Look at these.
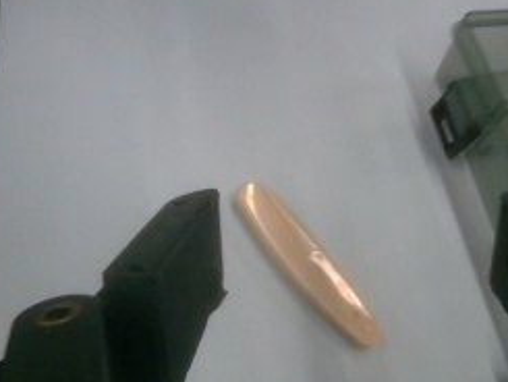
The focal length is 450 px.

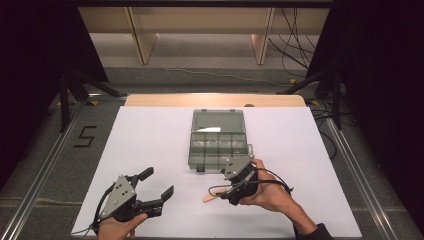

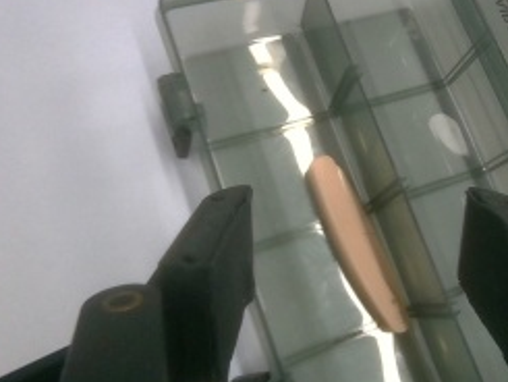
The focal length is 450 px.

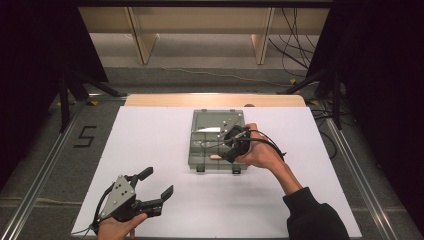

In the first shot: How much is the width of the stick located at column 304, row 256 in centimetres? 1.6 cm.
